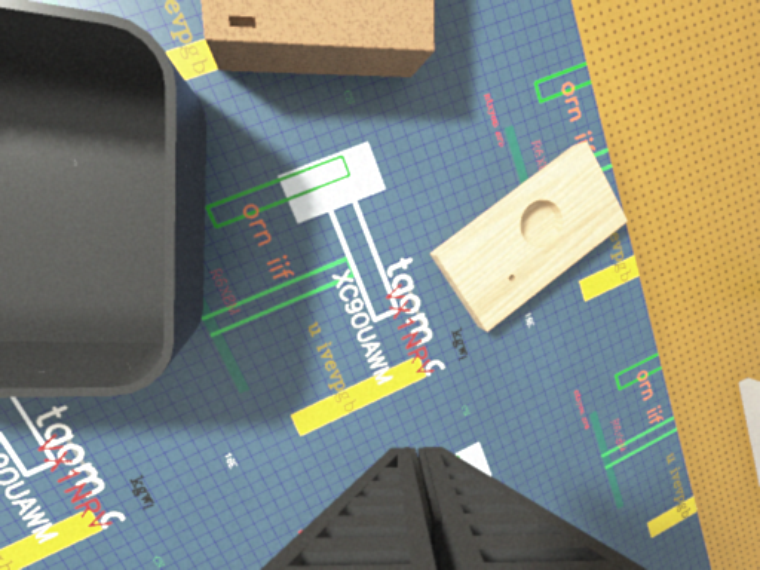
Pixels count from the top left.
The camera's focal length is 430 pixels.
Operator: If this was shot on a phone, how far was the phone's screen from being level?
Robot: 15°
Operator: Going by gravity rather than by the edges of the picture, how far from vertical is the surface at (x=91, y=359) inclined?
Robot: 0°
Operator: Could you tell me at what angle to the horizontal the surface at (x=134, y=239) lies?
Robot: 0°
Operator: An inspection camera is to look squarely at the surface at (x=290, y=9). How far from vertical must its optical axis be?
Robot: 0°
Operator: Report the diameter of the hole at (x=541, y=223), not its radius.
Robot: 3.2 centimeters
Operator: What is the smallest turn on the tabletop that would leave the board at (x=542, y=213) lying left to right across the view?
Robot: 35°
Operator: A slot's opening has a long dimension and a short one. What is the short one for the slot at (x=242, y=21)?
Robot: 0.5 centimeters
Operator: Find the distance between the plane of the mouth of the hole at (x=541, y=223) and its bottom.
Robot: 0.9 centimeters
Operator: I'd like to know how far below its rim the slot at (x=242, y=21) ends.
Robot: 0.5 centimeters
